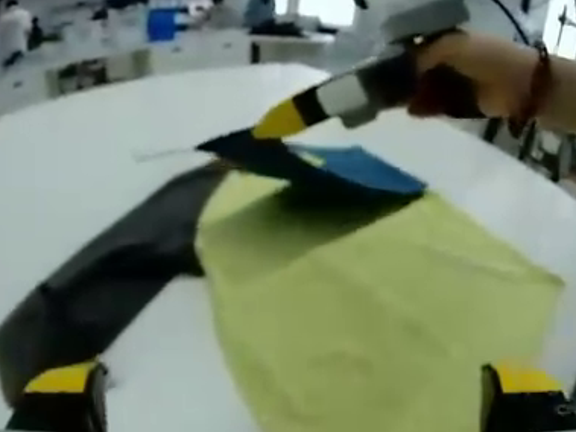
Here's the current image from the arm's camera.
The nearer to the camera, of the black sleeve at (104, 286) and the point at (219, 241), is the black sleeve at (104, 286).
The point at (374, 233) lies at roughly 34 centimeters from the camera.
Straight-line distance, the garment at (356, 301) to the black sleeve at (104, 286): 21 centimeters.
